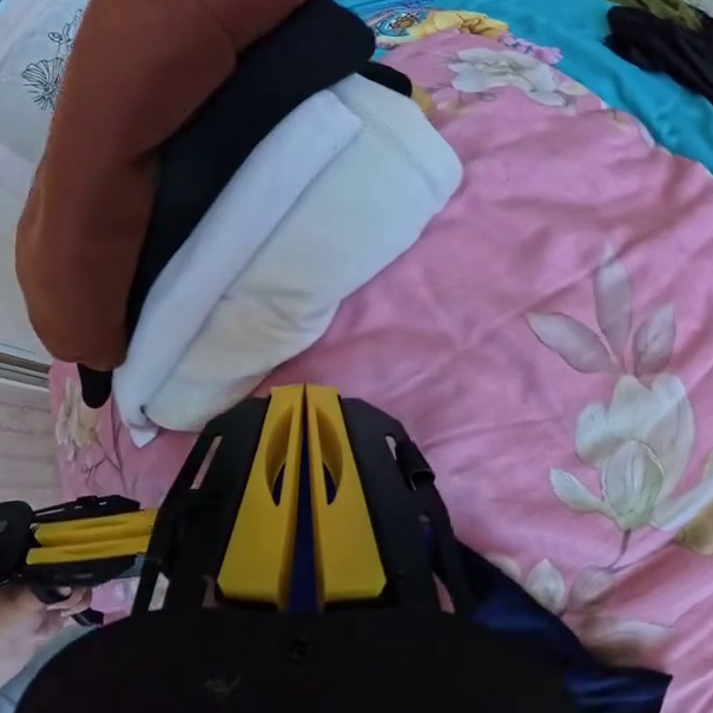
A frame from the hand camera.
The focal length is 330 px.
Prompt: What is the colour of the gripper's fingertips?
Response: Yellow

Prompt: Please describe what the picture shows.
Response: The picture shows a gripper held above a bed with floral fabric, on which a stack of folded textiles rests, while a second gripper is partly visible at the left.

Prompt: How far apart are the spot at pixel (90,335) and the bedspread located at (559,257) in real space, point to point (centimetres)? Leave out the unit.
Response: 27.3

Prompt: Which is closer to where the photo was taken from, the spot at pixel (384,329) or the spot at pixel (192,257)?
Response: spot at pixel (192,257)

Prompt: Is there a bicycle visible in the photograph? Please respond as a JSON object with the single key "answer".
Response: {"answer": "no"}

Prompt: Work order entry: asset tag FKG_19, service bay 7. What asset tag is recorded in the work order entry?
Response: FKG_19

